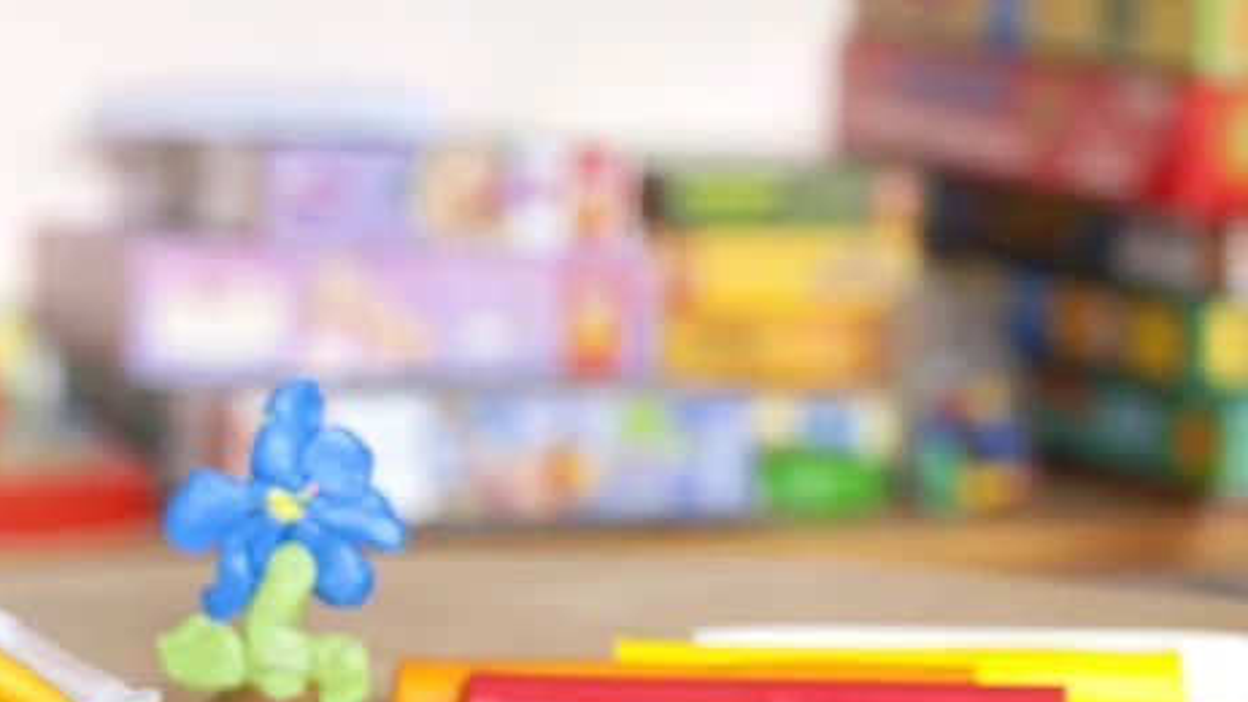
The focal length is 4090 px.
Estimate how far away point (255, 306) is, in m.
0.936
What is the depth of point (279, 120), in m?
0.942
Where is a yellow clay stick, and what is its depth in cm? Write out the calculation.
Pixel: (987, 665)
Endpoints: (619, 643), (1181, 687)
Apparent size = sqrt((1181 - 619)**2 + (687 - 643)**2) = 564 px
True size ~ 8.7 cm
Depth = focal length * true size / apparent size = 4090 * 8.7 / 564 = 63.1 cm
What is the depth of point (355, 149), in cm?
93.3
